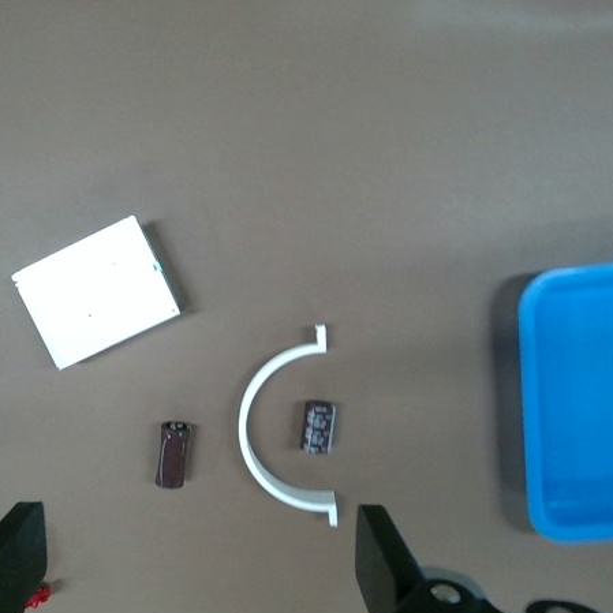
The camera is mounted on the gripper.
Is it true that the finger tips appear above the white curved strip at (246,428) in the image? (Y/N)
N
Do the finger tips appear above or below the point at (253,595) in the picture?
above
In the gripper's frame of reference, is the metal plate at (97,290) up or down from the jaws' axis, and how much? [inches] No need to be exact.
3 up
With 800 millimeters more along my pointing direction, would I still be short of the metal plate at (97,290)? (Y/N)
N
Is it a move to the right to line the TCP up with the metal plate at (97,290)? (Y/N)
N
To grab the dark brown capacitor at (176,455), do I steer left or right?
left
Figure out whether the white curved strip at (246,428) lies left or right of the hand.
right
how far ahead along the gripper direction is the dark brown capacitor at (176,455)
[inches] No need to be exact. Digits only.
14
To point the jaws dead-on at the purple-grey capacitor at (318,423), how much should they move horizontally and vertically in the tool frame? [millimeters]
91 right; 54 down
